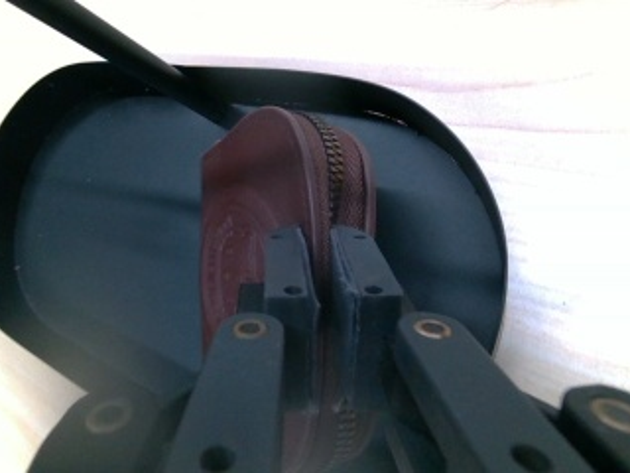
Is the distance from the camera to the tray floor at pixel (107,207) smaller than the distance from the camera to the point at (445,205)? no
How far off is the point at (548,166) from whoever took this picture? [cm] Close to 15.3 cm.
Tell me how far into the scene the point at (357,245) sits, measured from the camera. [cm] Roughly 9.8 cm from the viewpoint.
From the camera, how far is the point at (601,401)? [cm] Close to 5.9 cm.
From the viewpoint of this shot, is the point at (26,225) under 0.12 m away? no
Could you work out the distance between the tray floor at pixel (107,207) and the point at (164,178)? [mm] Straight line: 44 mm.
